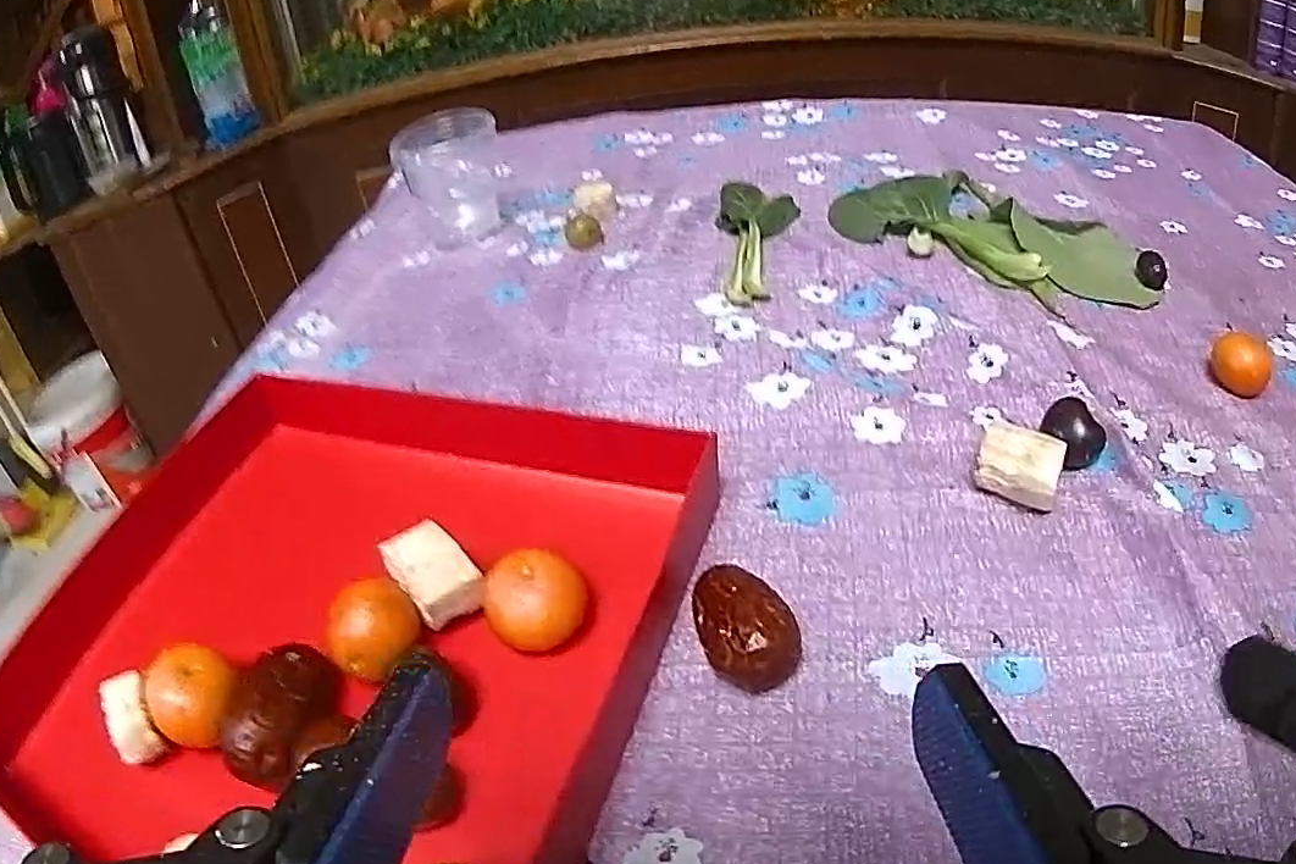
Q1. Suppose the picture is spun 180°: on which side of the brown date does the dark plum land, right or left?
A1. Left.

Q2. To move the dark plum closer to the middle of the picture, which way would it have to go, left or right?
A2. Left.

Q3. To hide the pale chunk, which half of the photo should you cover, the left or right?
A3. Right.

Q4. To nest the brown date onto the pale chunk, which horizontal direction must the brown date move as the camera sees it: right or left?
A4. Right.

